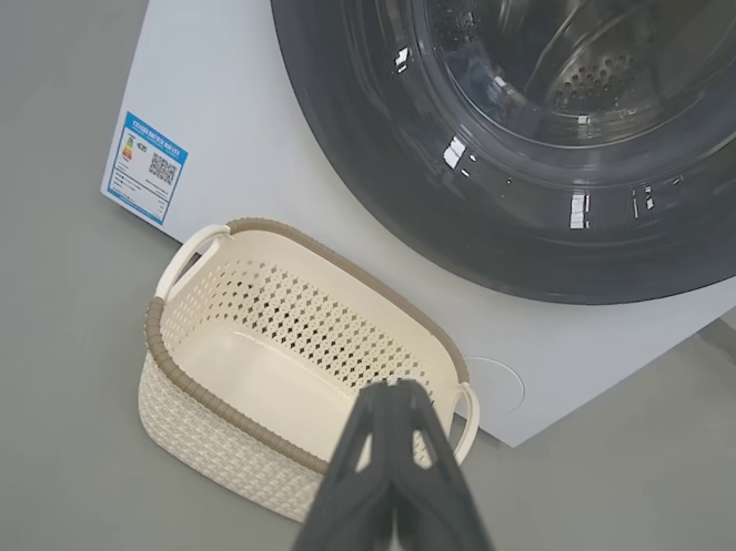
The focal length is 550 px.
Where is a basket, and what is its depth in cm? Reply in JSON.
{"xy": [278, 328], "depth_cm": 61.2}
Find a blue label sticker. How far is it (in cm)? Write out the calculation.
Location: (149, 162)
Opposite edges: (114, 157), (178, 180)
Size in the image = √((178 - 114)² + (180 - 157)²) = 68 px
Real size ≈ 7.0 cm
Depth = focal length · real size / size in the image = 550 · 7.0 / 68 = 56.6 cm
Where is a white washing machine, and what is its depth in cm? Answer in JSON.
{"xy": [573, 109], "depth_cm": 45.3}
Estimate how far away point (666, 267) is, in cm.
45.5
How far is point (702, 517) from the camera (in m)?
0.89
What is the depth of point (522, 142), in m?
0.48
